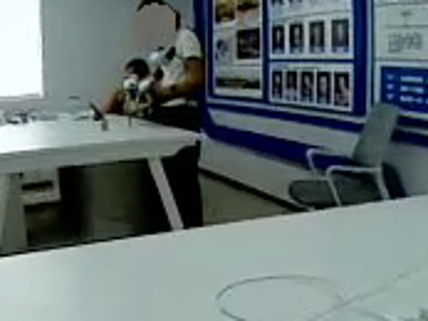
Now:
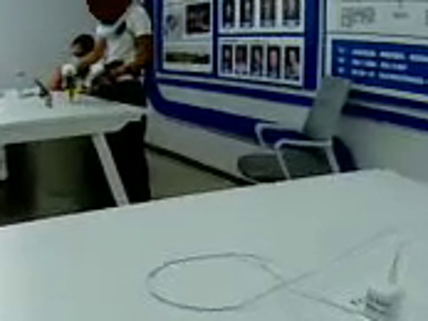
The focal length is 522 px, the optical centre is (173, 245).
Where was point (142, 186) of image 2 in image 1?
[195, 210]
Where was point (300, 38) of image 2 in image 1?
[349, 64]
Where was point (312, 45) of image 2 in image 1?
[361, 72]
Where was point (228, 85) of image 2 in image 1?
[279, 110]
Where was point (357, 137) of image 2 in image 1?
[406, 163]
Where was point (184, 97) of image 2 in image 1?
[235, 122]
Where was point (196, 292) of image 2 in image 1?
[261, 311]
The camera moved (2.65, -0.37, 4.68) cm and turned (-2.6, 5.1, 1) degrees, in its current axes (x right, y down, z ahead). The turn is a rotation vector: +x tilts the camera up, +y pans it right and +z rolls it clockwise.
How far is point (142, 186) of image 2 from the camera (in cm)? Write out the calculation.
In image 1: (195, 210)
Lens distortion: small
Without the rotation = (195, 210) rotated by (2.6, -5.1, -1) degrees = (148, 186)
Parallax in x = 148 - 142 = 6 px, too small to triangulate
Depth ≈ 285.9 cm
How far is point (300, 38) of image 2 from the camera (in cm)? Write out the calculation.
In image 1: (349, 64)
Lens distortion: too large to triangulate
Depth ≈ 299.1 cm
